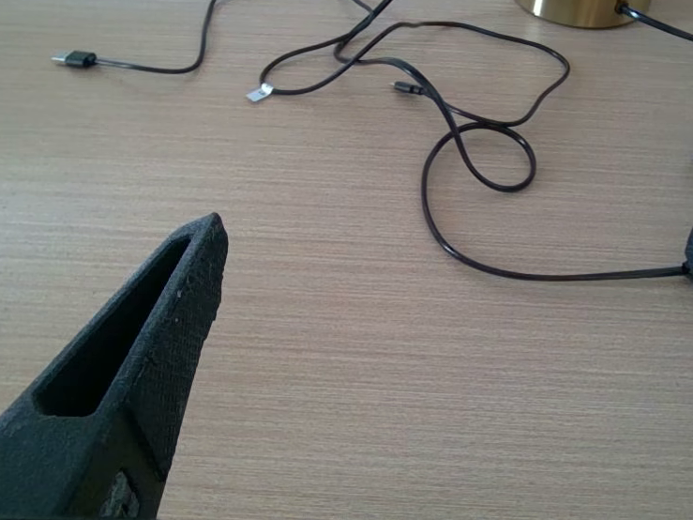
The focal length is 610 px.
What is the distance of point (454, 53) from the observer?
46.2 cm

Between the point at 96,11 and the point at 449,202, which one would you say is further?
the point at 96,11

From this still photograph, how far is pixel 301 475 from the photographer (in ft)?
0.91

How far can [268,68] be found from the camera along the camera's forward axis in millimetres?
456

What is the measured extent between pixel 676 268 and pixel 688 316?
2.9 cm

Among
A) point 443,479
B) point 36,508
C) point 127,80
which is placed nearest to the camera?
point 36,508

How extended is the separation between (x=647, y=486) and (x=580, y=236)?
5.73 inches

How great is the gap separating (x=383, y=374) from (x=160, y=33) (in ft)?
1.13

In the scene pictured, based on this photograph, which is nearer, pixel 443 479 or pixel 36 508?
pixel 36 508

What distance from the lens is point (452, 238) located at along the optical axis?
0.35 m

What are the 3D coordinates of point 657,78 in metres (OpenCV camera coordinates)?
(0.235, -0.137, 0.433)

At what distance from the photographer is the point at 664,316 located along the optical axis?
313mm

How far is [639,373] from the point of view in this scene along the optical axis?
0.29 metres

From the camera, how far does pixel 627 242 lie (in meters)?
0.34

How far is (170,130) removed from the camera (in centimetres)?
42.2

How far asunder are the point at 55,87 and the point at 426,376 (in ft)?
1.12

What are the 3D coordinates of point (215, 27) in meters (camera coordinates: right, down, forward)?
(-0.102, -0.184, 0.495)

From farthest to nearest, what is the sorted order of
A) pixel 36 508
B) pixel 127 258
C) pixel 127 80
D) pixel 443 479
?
pixel 127 80 → pixel 127 258 → pixel 443 479 → pixel 36 508

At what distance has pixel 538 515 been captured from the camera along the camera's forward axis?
25.8cm

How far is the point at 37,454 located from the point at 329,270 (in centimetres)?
27.4

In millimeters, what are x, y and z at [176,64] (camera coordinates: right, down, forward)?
(-124, -145, 467)

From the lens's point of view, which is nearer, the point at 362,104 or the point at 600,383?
the point at 600,383

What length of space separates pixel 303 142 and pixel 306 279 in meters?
0.11
